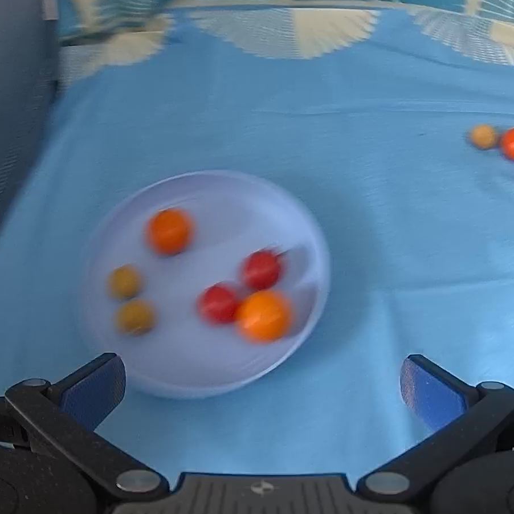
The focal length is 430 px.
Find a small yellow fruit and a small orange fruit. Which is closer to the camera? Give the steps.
Small yellow fruit: pixel (136, 315), depth ≈ 30.2 cm
Small orange fruit: pixel (168, 231), depth ≈ 33.3 cm
Comparison: 30.2 < 33.3
Closer to the camera: small yellow fruit
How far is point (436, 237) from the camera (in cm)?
34.9
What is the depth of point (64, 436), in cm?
7.1
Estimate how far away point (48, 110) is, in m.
0.47
